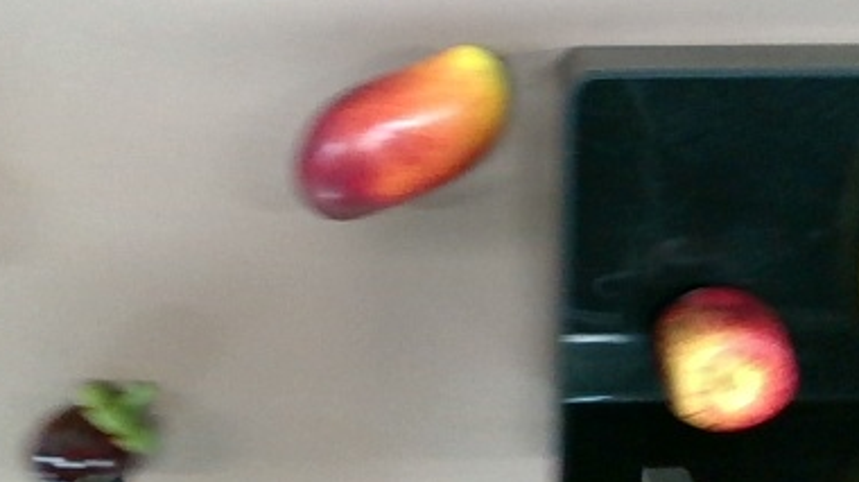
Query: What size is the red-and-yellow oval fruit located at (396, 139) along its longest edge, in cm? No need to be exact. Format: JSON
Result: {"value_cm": 11}
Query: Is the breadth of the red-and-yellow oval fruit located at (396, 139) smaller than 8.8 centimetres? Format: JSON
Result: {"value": true}
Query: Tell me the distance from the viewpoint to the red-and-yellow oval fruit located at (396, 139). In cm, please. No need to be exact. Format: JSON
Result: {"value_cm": 43}
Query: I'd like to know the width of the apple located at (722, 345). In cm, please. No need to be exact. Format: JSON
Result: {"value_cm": 7}
